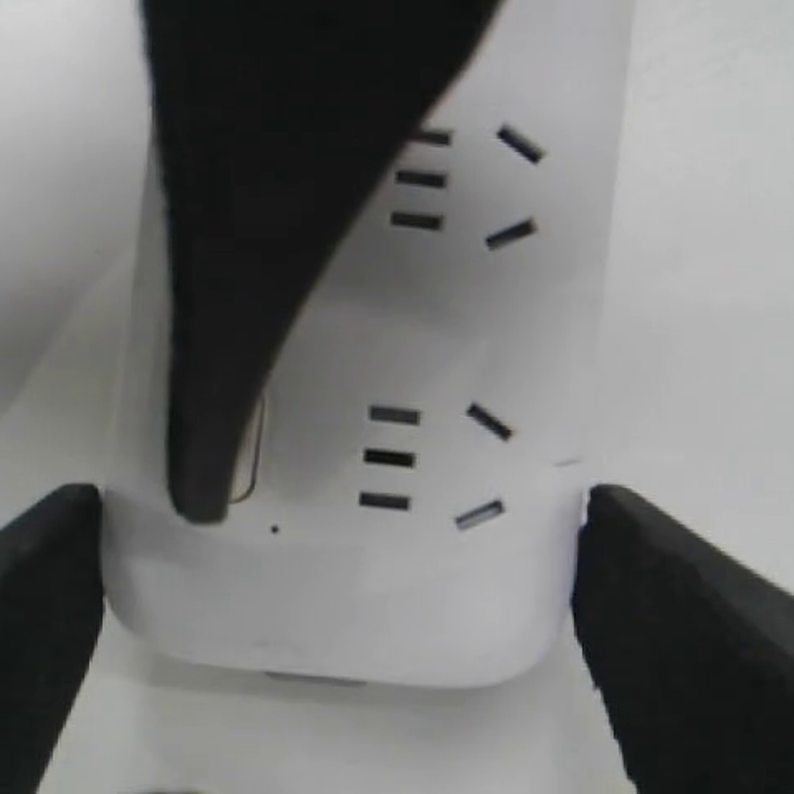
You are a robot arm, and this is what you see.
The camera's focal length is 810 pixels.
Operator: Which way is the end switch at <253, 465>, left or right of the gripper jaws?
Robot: left
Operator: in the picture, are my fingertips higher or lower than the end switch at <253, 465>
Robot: lower
